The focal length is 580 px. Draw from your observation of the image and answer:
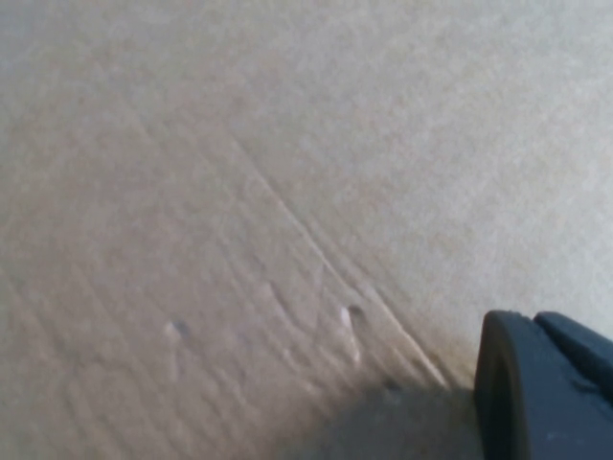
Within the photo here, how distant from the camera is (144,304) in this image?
13.2cm

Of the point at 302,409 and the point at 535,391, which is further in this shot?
the point at 302,409

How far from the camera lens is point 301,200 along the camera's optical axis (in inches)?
6.06

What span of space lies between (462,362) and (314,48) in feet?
0.351

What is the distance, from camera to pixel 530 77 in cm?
19.5

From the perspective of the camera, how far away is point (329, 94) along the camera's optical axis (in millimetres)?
176

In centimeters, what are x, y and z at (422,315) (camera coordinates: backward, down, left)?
(-14.4, 1.9, -3.0)

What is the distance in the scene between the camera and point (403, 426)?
12.9cm

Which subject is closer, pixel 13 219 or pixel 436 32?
pixel 13 219

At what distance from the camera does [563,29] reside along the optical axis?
212mm

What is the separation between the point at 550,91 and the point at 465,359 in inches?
4.06

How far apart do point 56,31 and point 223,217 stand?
8.0cm

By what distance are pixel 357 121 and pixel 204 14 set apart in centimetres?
6.1

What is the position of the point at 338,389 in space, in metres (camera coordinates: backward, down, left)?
(-0.131, 0.034, -0.009)

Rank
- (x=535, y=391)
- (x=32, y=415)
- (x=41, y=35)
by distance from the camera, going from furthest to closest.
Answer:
(x=41, y=35) → (x=32, y=415) → (x=535, y=391)

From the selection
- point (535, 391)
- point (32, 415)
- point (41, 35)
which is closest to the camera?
point (535, 391)

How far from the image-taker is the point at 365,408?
0.425 ft

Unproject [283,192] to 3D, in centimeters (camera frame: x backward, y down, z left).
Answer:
(-15.5, -1.2, 0.4)

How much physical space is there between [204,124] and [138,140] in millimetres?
19

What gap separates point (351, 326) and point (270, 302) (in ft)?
0.067

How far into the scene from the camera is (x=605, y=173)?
17.8 cm

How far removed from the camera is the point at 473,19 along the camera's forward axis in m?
0.206
